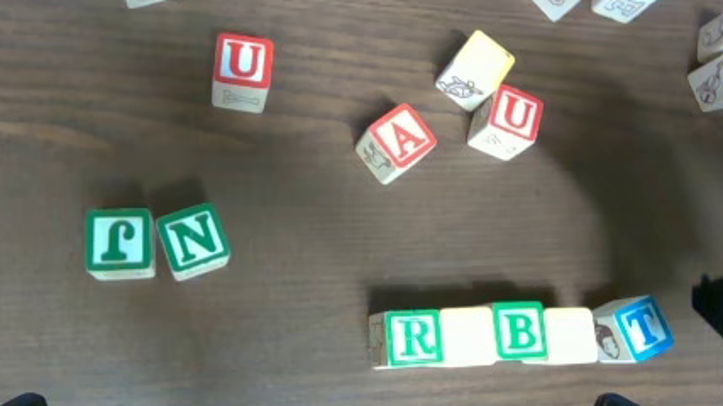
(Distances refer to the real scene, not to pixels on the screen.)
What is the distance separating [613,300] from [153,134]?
0.967 feet

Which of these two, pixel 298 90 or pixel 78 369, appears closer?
pixel 78 369

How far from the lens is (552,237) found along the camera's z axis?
1.157ft

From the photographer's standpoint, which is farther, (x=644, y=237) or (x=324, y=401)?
(x=644, y=237)

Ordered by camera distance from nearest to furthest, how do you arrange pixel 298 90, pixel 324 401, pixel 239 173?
pixel 324 401
pixel 239 173
pixel 298 90

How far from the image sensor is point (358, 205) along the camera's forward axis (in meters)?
0.323

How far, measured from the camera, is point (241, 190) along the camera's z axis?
1.004 ft

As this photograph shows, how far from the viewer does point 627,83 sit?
1.318 ft

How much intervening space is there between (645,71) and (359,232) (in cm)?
24.6

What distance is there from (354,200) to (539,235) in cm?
11.9

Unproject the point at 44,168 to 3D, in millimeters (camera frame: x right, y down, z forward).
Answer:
(-169, -19, 280)

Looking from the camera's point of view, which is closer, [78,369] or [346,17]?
[78,369]

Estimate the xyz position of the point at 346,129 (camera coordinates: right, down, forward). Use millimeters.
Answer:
(-10, -44, 334)

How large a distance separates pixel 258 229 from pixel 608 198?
22.9 cm

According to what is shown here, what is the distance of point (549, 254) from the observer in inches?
13.73

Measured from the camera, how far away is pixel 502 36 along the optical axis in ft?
1.256

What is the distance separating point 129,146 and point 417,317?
18.0 cm

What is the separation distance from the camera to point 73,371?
0.845ft

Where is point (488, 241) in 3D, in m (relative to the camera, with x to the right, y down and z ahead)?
(0.076, 0.023, 0.340)

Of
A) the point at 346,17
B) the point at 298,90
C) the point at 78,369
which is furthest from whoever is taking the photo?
the point at 346,17

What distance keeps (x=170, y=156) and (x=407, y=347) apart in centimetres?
16.4

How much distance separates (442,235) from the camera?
33.3cm

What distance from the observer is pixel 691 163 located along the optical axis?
398 millimetres
